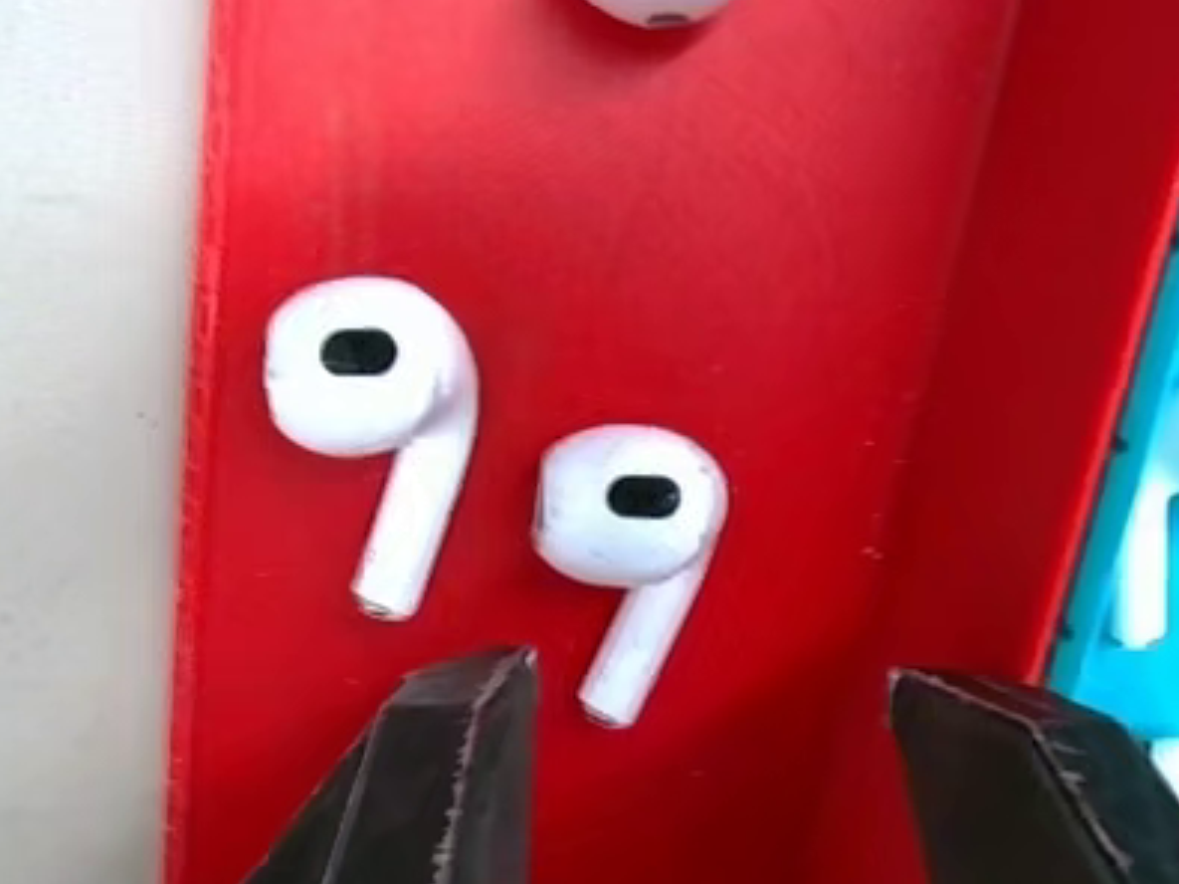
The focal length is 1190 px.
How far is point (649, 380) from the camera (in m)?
0.112
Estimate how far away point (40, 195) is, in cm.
10.1
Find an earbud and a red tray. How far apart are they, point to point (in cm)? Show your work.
Earbud: at (625, 542), depth ≈ 10.9 cm
Red tray: at (296, 91), depth ≈ 9.9 cm
Offset in the image plane ≈ 4.6 cm
Depth offset = 10.9 - 9.9 = 1.0 cm
Total distance = √(offset in the image plane² + depth offset²) = √(4.6² + 1.0²) = 4.7 cm
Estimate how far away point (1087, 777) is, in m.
0.078
